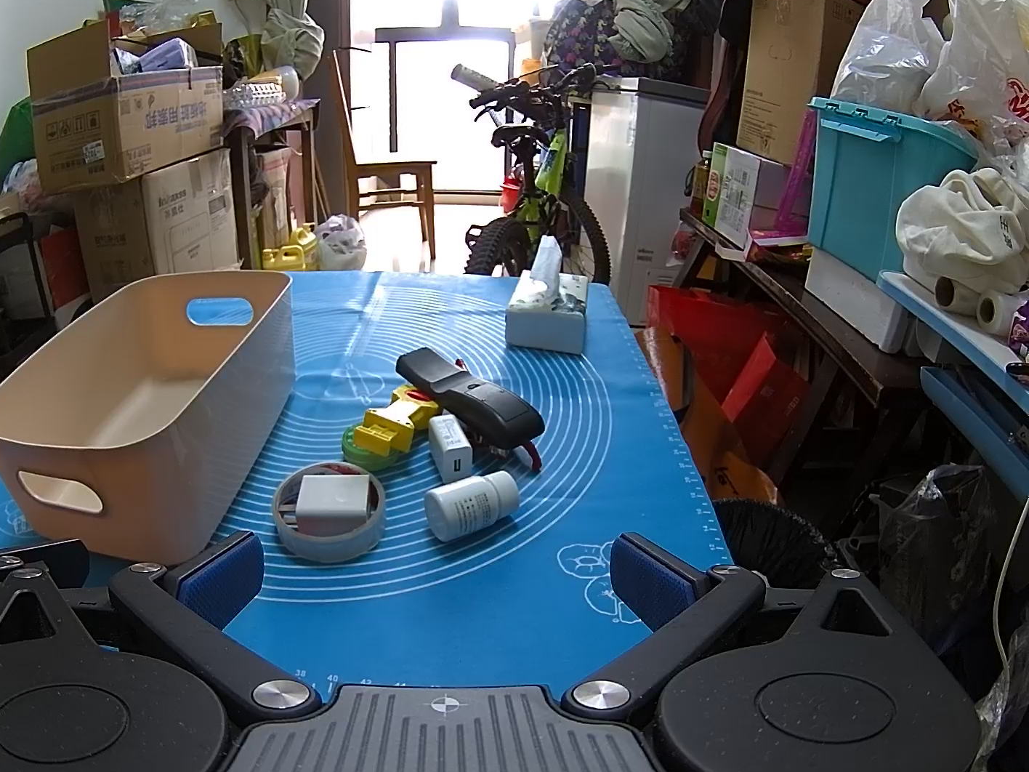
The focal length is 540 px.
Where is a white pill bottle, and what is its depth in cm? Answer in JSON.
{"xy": [471, 506], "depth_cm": 36.3}
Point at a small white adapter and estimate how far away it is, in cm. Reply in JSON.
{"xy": [452, 448], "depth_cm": 41.1}
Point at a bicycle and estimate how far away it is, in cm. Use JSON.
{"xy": [535, 193], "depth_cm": 118.4}
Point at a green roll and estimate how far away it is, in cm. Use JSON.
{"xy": [355, 449], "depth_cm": 43.5}
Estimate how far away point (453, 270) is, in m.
2.241
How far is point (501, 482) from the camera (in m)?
0.380
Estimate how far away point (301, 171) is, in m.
2.046
